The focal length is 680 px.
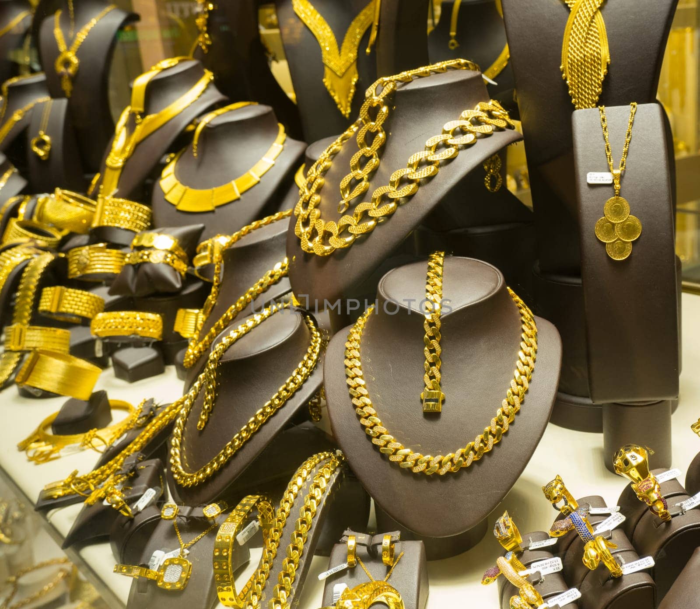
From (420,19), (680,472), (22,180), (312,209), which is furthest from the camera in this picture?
(22,180)

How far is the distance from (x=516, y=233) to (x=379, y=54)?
1.40 ft

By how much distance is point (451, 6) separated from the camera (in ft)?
4.85

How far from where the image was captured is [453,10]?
4.85 ft

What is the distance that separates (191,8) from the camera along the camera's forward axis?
1653 millimetres

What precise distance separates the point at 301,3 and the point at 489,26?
1.32 feet

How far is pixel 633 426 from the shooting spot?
90cm

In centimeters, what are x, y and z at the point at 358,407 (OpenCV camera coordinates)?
(1, 12, 81)

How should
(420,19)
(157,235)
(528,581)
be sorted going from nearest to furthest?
1. (528,581)
2. (420,19)
3. (157,235)

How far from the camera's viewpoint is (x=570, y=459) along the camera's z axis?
3.25ft

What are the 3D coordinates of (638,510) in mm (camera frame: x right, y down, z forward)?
(300, 214, 712)

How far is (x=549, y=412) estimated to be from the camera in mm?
770

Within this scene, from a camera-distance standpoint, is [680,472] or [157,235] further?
[157,235]

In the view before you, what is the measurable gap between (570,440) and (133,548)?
0.65 meters

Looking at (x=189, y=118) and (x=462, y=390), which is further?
(x=189, y=118)

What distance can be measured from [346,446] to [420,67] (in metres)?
0.63

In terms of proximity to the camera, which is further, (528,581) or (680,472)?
(680,472)

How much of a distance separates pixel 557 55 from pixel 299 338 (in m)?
0.51

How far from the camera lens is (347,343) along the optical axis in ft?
2.88

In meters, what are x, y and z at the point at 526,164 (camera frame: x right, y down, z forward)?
(0.28, -0.22, 1.07)

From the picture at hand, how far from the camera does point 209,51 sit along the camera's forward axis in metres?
1.74

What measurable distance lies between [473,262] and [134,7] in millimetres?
1395

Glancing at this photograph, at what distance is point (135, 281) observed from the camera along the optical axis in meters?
1.41
